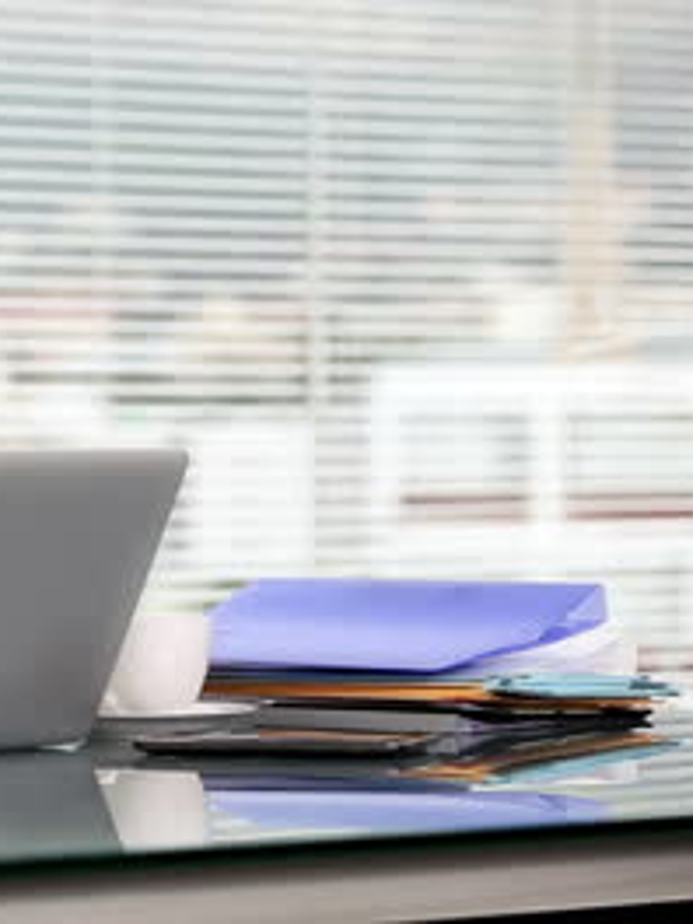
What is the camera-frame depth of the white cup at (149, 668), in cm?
392.6
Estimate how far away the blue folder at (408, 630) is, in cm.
401.4
